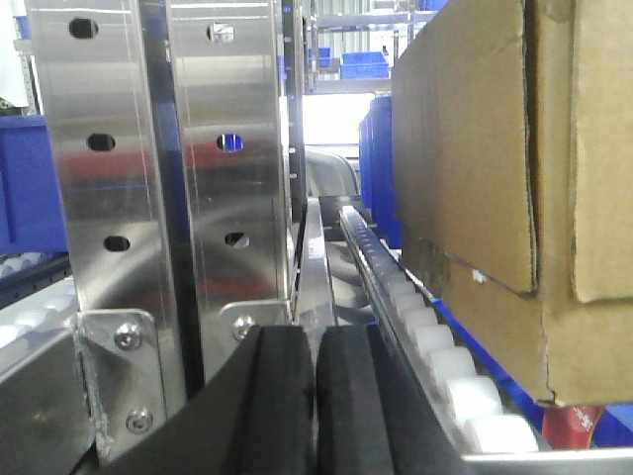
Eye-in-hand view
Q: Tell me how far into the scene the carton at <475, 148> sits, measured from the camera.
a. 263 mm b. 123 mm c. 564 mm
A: a
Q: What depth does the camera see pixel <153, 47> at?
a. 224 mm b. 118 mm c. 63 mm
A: a
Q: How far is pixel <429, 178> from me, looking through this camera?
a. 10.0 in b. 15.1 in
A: b
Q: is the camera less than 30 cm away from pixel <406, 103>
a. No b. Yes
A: a
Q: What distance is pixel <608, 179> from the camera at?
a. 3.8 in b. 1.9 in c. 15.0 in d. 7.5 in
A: d
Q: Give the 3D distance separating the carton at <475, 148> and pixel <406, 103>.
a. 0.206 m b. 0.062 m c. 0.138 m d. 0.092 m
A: a
